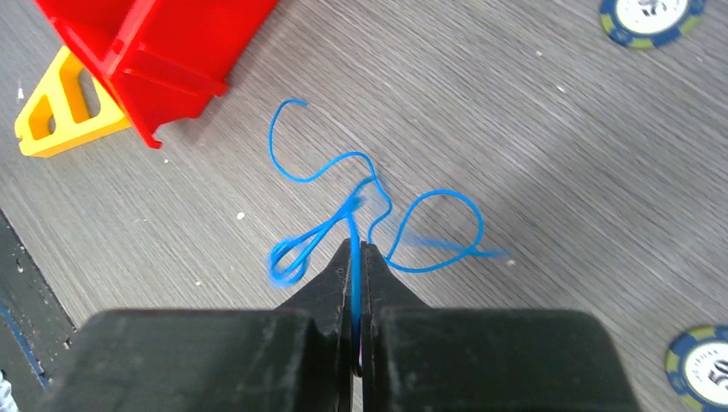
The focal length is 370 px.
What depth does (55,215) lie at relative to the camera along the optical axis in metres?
0.33

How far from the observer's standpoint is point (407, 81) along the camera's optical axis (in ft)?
0.70

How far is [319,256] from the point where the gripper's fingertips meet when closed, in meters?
0.09

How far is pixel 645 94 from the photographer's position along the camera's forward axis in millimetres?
172

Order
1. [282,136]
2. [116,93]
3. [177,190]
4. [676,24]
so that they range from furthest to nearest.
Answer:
[177,190], [282,136], [116,93], [676,24]

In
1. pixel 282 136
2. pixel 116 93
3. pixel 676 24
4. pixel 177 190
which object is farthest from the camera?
pixel 177 190

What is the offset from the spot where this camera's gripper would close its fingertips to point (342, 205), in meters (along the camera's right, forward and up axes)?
(-0.011, 0.077, 0.018)

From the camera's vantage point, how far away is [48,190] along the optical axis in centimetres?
32.9

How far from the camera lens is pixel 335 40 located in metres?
0.23

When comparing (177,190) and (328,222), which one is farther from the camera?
(177,190)

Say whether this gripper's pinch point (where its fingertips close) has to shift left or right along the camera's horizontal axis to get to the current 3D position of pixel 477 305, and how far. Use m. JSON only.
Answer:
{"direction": "right", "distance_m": 0.063}

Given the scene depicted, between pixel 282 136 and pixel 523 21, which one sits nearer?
pixel 523 21

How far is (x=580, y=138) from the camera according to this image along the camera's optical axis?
0.597 ft

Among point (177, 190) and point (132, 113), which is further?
point (177, 190)

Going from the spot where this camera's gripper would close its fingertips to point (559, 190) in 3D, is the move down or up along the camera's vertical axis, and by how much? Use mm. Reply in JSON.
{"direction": "up", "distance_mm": 25}

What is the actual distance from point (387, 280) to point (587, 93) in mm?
151

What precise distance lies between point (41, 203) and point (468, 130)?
0.38 metres

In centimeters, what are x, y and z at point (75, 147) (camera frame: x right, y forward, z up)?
(-25.0, 31.6, 5.2)

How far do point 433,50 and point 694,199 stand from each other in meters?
0.14

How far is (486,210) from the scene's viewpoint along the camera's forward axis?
0.20 meters

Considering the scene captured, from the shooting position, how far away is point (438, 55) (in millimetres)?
207

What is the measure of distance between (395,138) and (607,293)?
134 mm

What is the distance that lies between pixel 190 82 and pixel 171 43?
29 mm

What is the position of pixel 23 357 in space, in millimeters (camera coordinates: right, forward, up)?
(-312, 336, -137)

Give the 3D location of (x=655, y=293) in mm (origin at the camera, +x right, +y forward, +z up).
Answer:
(135, 171, -40)

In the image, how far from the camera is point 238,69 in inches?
10.05

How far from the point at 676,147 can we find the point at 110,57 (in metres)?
0.28
